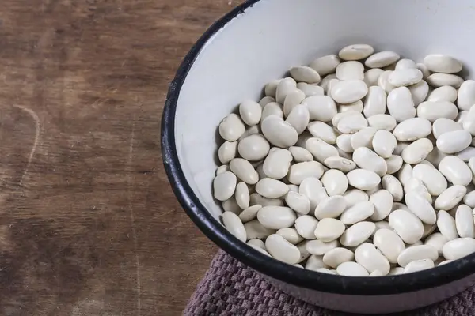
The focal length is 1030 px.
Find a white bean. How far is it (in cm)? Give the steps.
Pixel: (412, 129)
Endpoints: (394, 133), (431, 125)
Span in the image = √((431 - 394)² + (133 - 125)²) = 38 px
True span ≈ 1.8 cm
Depth = focal length · true span / span in the image = 1030 · 1.8 / 38 = 48.8 cm
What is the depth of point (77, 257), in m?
0.51
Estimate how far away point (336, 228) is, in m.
0.46
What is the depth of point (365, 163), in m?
0.48
